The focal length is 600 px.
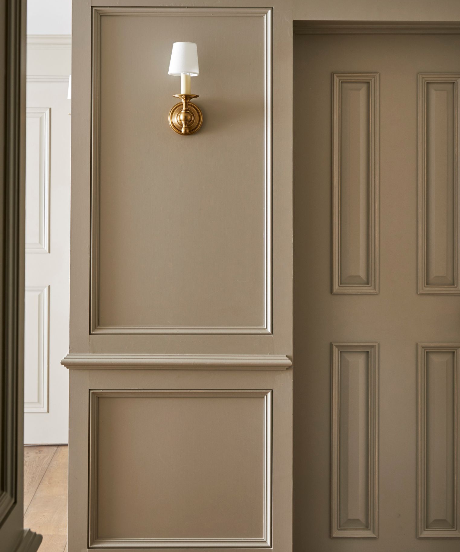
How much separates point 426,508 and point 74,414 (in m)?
1.40

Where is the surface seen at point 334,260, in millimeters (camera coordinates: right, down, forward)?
(404, -59, 2335)

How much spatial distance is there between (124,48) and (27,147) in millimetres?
2028

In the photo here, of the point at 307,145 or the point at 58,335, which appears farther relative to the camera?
the point at 58,335

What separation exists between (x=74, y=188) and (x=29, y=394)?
7.58 ft

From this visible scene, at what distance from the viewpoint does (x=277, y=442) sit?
7.20ft

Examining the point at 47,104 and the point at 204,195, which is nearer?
the point at 204,195

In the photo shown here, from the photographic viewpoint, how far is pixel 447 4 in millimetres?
2224

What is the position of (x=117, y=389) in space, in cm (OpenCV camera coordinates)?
(-41, 41, 220)

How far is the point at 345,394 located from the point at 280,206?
2.55 feet

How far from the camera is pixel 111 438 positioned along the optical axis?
2213 mm

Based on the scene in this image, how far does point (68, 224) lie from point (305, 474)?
2.50m

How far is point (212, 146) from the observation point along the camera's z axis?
222cm

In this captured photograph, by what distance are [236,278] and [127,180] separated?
1.76ft

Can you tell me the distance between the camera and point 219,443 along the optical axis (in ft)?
7.26

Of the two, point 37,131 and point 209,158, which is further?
point 37,131

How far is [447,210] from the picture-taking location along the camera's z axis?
234 cm

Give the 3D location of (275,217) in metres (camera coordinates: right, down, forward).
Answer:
(0.17, -0.21, 2.20)

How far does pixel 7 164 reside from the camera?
39.7 inches

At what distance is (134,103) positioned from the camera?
7.28 feet

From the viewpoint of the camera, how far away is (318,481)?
7.64 ft
